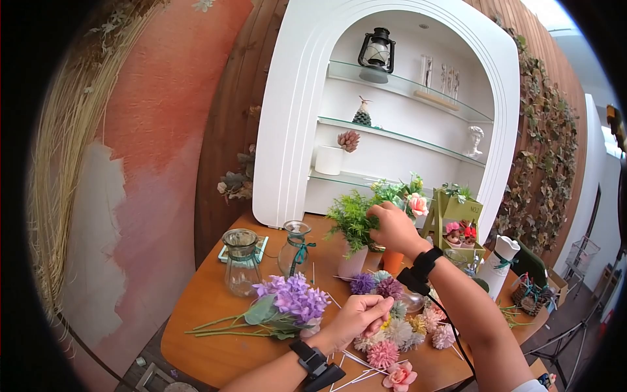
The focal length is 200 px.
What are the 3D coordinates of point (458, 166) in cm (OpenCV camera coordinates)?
(65.1, -18.8, 83.6)

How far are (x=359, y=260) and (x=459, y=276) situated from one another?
0.922 ft

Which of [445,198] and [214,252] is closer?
[214,252]

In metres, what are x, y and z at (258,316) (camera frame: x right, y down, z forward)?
(-0.128, 0.206, 0.313)

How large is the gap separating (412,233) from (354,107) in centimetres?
60.9

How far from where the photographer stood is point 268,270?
1.772ft

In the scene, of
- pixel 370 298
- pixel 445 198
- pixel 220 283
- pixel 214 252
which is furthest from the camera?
pixel 445 198

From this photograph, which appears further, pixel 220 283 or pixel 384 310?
pixel 220 283

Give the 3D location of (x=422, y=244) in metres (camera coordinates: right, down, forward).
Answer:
(0.166, 0.069, 0.320)

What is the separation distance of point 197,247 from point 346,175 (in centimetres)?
93.6

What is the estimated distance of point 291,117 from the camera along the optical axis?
1.928 feet

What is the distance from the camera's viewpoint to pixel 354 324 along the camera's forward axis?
0.25 m

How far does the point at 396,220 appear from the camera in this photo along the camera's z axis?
36.5cm

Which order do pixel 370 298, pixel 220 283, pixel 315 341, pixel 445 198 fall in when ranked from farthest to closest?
pixel 445 198
pixel 220 283
pixel 370 298
pixel 315 341

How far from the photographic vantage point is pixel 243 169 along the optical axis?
79.2 centimetres

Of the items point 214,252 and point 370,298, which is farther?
point 214,252

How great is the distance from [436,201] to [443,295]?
0.45 meters

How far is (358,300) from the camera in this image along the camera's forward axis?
286mm

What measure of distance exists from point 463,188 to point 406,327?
0.54m

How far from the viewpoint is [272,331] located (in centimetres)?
31.6

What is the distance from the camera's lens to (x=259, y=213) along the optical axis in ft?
2.31

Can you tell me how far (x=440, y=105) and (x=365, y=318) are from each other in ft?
2.88

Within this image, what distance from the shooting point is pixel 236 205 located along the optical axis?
914 millimetres
